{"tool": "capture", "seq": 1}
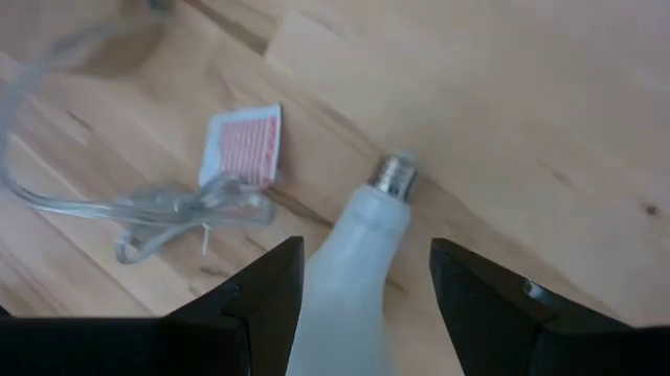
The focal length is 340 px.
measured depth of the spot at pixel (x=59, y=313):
307 mm
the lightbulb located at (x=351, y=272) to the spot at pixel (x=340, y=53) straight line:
109 mm
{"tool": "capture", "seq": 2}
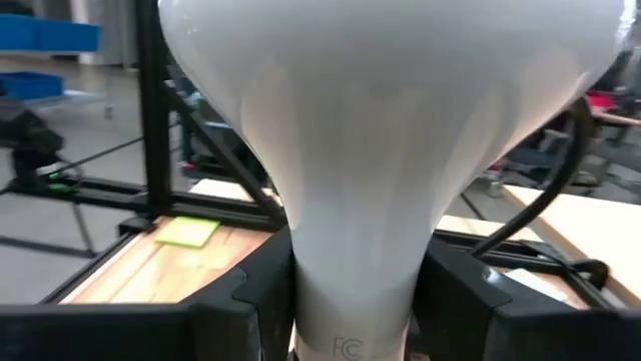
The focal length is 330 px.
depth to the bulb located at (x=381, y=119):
55 mm
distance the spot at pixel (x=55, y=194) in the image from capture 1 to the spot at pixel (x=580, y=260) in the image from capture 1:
362 mm
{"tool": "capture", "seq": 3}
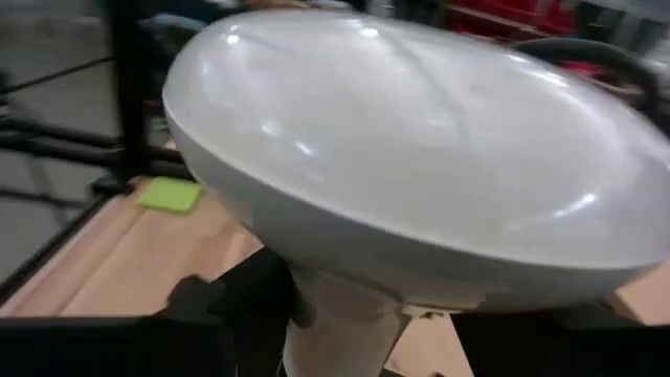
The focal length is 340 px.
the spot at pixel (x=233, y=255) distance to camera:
443 mm
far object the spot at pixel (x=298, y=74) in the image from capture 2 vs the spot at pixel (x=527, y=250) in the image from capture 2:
the spot at pixel (x=527, y=250) in the image from capture 2
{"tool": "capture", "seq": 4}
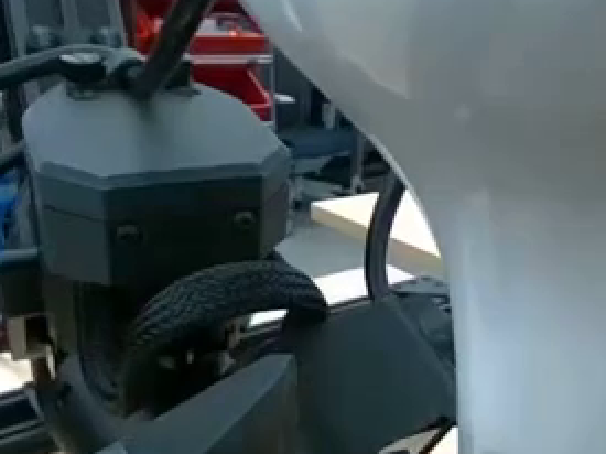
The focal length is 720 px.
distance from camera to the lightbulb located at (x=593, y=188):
70 mm
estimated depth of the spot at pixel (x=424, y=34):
65 mm
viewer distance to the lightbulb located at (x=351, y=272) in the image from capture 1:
151 mm
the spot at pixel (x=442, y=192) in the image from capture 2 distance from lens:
68 mm
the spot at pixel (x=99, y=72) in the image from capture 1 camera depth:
218 mm
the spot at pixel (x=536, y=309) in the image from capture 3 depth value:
59 mm
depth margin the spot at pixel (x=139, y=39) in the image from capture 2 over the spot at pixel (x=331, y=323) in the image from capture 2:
369 mm
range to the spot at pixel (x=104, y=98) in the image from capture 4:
194 mm
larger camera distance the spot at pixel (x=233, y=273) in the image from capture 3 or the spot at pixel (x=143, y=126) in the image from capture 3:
the spot at pixel (x=143, y=126) in the image from capture 3
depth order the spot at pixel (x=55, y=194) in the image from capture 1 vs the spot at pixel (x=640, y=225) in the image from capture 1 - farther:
the spot at pixel (x=55, y=194) in the image from capture 1
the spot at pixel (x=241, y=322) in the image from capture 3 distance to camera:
59 mm
